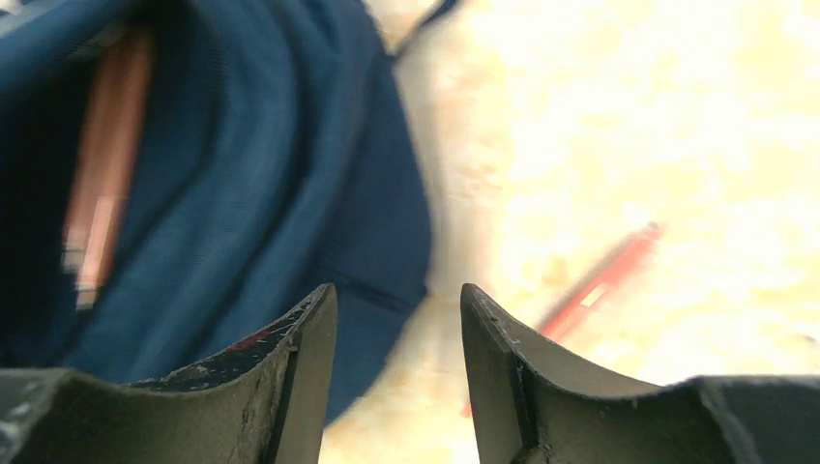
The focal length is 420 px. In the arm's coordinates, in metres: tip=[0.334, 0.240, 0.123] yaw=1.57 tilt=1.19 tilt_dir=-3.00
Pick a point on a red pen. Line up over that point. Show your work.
Red pen: at (600, 284)
Going straight down, the gripper lands at: (461, 320)
Gap right in the picture ≈ 0.078 m
Gap up in the picture ≈ 0.017 m
Picture right, in the arm's axes = (cos(yaw), sin(yaw)) = (cos(1.57), sin(1.57)) = (0.001, 1.000)
Picture up, in the arm's axes = (-sin(yaw), cos(yaw)) = (-1.000, 0.001)
Move = gap right × picture right + gap up × picture up = 0.078 × (0.001, 1.000) + 0.017 × (-1.000, 0.001) = (-0.017, 0.078) m
Target = tip + move = (0.334, 0.240) + (-0.017, 0.078) = (0.317, 0.318) m
Length of the move = √((-0.017)² + 0.078²) = 0.080 m
Already lined up (within 0.02 m)? 0.080 ≥ 0.02, so no
